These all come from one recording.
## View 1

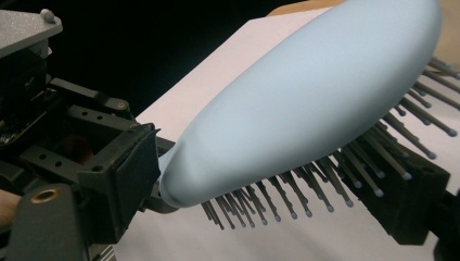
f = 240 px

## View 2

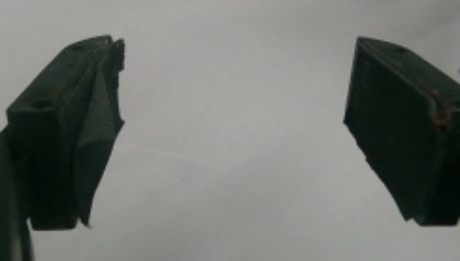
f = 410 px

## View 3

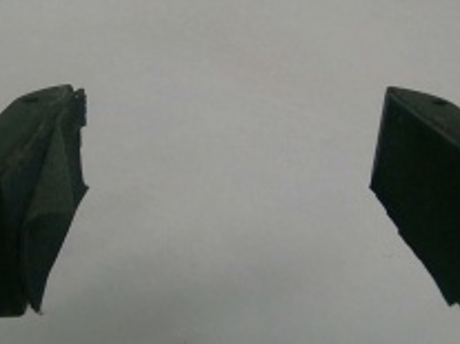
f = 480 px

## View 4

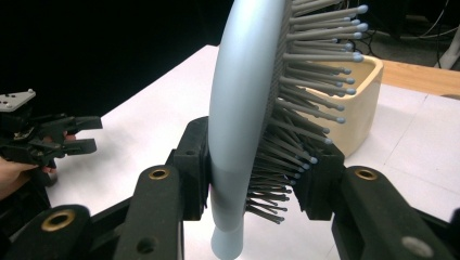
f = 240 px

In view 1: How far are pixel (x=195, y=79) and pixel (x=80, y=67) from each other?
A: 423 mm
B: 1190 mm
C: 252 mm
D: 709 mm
D
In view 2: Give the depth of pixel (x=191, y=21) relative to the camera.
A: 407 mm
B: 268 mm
B
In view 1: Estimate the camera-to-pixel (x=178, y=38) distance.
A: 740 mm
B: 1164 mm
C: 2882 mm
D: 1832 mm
B
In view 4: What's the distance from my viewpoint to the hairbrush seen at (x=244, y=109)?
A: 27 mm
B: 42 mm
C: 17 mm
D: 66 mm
D
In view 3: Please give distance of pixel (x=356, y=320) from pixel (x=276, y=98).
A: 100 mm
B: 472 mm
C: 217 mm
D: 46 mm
A
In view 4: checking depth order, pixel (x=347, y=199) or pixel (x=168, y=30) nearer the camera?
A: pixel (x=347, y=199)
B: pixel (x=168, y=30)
A
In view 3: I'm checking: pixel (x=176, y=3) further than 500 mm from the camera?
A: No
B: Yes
A
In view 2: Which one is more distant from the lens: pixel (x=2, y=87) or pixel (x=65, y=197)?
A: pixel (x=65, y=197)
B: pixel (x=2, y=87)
B
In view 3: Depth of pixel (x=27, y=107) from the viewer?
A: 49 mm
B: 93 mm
B
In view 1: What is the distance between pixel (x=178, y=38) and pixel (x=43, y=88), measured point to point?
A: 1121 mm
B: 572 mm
A
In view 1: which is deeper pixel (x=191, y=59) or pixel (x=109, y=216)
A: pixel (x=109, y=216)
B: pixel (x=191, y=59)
B
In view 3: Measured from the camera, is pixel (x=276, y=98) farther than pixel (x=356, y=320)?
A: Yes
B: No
A
